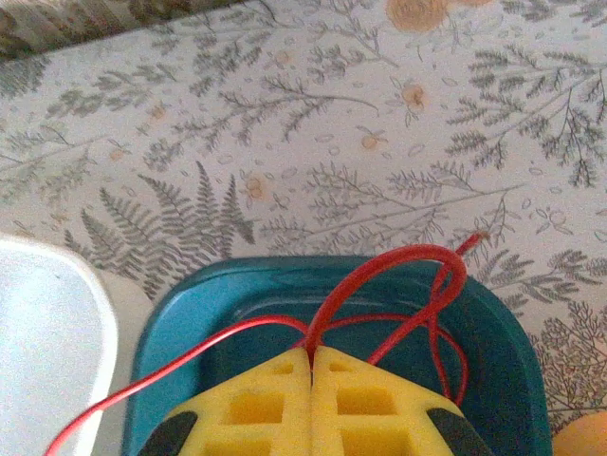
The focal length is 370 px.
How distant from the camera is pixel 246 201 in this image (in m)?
0.238

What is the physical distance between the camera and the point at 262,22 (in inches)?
10.51

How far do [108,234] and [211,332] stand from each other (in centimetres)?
10.7

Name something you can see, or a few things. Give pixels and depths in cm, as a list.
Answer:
- teal tub [503,323]: 13.9 cm

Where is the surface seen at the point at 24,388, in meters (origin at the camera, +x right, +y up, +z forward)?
(-0.177, -0.101, 0.230)

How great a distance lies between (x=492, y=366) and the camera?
0.162 metres

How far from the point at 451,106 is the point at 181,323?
0.657 feet

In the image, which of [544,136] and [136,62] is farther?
[136,62]

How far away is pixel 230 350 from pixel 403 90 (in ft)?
0.630

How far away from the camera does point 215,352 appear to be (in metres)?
0.209

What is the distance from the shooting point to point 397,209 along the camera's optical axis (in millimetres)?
222

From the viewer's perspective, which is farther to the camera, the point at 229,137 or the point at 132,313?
the point at 229,137

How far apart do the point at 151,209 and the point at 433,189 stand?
18.2cm

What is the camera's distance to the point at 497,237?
209 mm

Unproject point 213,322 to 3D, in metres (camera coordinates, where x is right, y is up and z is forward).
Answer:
(-0.050, -0.051, 0.201)

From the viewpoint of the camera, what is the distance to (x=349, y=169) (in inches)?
9.13

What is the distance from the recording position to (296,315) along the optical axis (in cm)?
21.0

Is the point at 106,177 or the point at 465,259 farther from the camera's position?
the point at 106,177
